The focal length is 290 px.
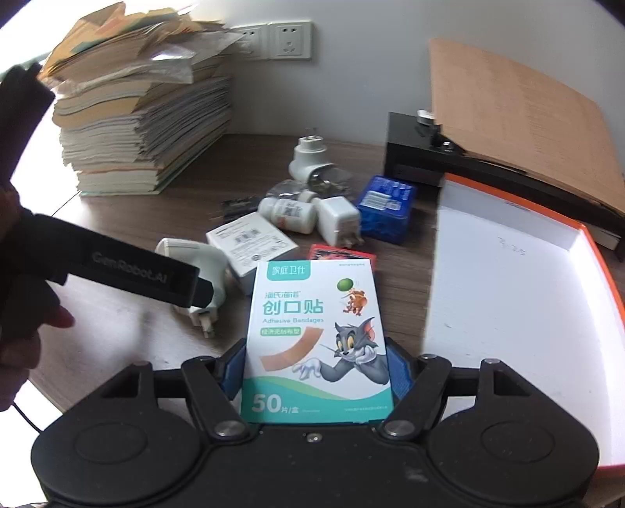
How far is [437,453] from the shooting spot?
0.150ft

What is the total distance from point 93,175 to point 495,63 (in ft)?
2.388

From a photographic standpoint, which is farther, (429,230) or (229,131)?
(229,131)

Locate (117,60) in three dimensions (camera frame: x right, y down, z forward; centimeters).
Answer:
(-25.0, -27.2, 23.0)

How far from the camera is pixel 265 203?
30.5 centimetres

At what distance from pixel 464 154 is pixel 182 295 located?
1.114ft

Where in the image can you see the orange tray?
(602, 274)

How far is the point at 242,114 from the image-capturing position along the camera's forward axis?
56.0 cm

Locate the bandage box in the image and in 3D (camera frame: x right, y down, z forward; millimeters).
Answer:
(316,332), at (2, 27, 131)

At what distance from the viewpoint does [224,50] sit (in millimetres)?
449

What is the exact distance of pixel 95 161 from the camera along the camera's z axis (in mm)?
346

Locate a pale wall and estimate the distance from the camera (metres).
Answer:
(352, 78), 0.460 metres

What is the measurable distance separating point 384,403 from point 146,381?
8.8 centimetres

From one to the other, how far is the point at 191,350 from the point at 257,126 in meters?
0.530

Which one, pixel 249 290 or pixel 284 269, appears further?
pixel 249 290

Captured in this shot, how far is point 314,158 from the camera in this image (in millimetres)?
353

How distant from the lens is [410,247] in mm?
300

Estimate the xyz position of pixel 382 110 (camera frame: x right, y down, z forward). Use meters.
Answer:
(0.133, -0.316, 0.487)

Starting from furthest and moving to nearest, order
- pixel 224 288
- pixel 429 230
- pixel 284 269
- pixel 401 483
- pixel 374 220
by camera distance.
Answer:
pixel 429 230 → pixel 374 220 → pixel 224 288 → pixel 284 269 → pixel 401 483

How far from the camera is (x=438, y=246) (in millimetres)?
300
